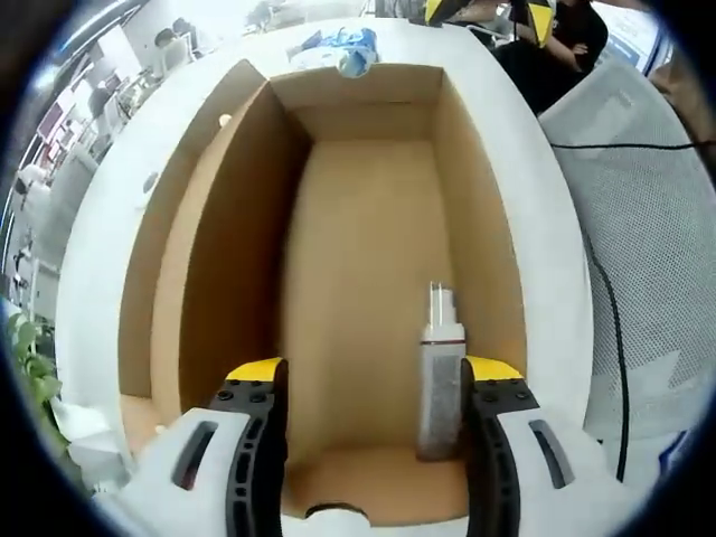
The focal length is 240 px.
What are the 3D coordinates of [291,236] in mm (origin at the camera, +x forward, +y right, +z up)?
(189, -64, 20)

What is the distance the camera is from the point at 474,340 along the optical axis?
0.434 ft

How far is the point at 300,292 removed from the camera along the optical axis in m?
0.173

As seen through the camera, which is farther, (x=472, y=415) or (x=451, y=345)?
(x=451, y=345)

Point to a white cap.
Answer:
[337,519]

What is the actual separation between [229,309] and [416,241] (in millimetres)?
142

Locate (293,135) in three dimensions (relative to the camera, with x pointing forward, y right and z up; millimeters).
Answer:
(202, -73, 123)

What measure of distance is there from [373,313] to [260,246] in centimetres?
9.5

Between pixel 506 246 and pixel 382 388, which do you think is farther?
pixel 382 388

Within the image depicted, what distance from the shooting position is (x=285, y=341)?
161 mm

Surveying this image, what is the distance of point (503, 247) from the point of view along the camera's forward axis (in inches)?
4.05

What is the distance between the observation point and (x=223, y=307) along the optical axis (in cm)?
11.7

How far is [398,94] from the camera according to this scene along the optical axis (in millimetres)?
169

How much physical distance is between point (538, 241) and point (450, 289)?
0.364 feet

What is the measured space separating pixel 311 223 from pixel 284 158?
6.9 cm

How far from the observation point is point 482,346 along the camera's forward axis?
0.398ft

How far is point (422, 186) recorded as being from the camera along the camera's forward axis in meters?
0.200

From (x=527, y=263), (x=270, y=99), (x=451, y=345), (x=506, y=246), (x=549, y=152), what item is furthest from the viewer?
(x=549, y=152)
